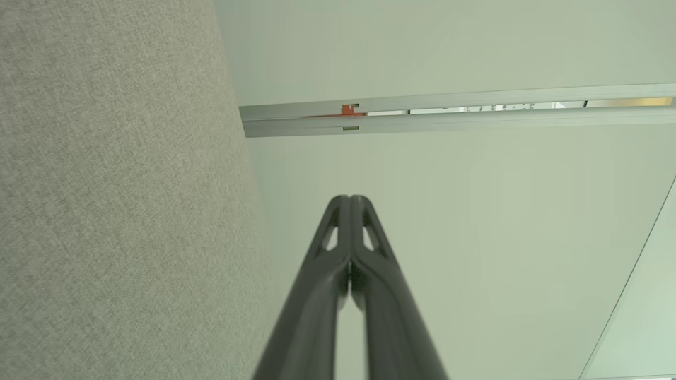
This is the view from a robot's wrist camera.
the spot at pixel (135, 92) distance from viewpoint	217mm
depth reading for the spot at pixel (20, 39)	144mm
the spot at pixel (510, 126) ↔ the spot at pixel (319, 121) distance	408mm
